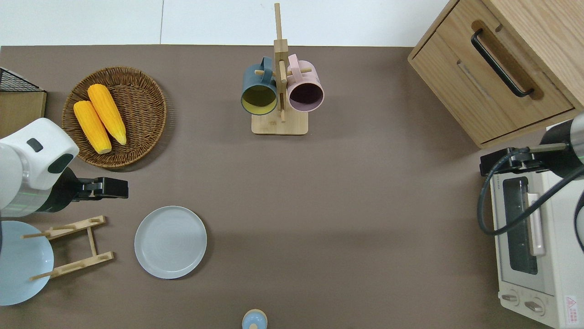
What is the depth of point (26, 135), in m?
0.403
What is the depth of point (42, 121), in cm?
41.4
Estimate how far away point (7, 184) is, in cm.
35.9
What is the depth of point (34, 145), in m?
0.398
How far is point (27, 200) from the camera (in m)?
0.391
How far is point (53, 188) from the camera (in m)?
0.431
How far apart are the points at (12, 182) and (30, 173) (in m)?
0.023
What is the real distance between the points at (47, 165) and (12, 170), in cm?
3.6
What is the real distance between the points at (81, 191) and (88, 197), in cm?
2.9
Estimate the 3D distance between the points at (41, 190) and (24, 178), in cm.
3.0
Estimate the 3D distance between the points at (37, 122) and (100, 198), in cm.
15.5
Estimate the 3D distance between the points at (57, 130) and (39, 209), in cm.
11.5
